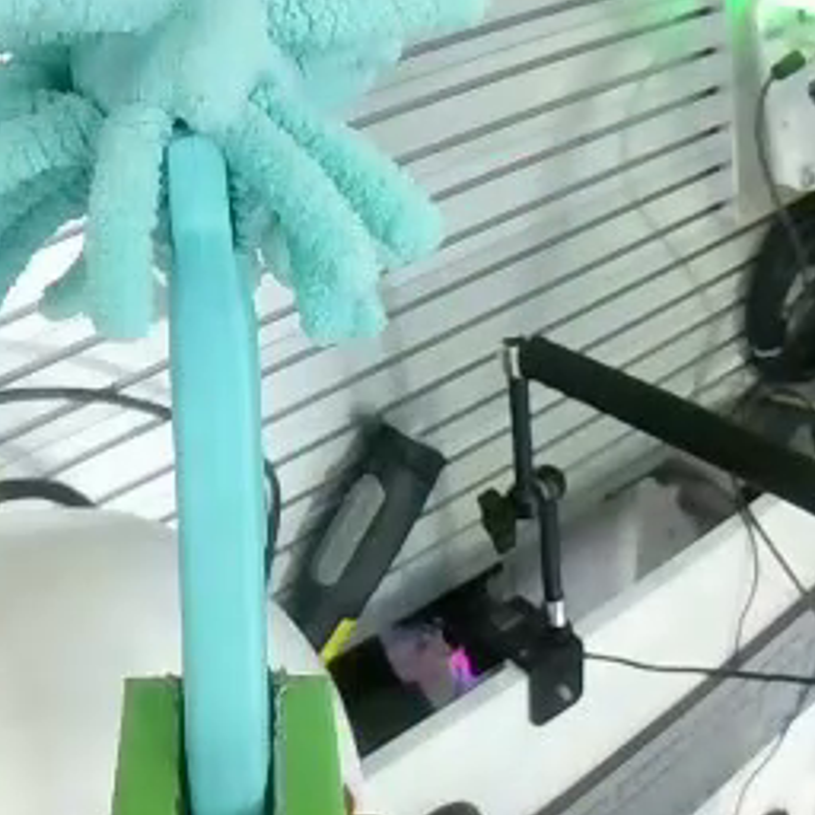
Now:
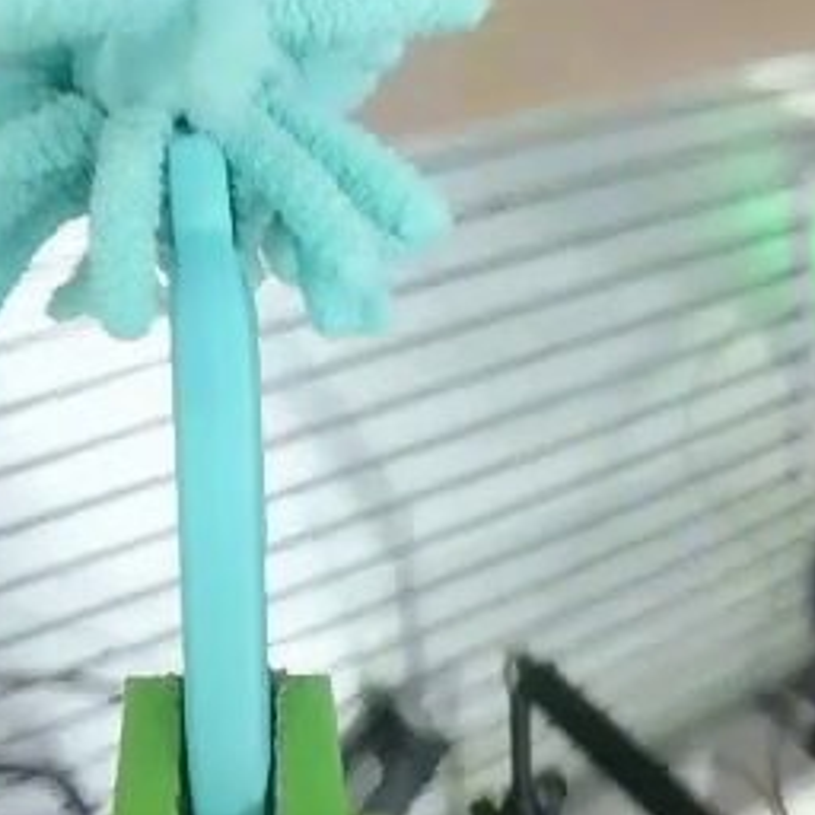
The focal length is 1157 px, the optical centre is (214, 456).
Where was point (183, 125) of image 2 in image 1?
moved
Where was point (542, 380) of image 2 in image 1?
[496, 102]
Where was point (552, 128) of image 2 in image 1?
out of view
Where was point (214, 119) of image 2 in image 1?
moved
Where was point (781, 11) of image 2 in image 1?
out of view
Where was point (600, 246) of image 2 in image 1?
out of view
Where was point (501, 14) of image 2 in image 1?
out of view
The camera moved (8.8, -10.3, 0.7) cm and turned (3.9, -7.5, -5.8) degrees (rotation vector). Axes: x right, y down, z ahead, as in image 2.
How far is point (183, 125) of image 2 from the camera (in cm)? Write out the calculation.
Match in image 1: it moved, so can't triangulate
Depth ≈ 11.6 cm
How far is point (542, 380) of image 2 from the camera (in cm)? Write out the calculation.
Match in image 1: (496, 102)
Lens distortion: too large to triangulate
Depth ≈ 63.5 cm
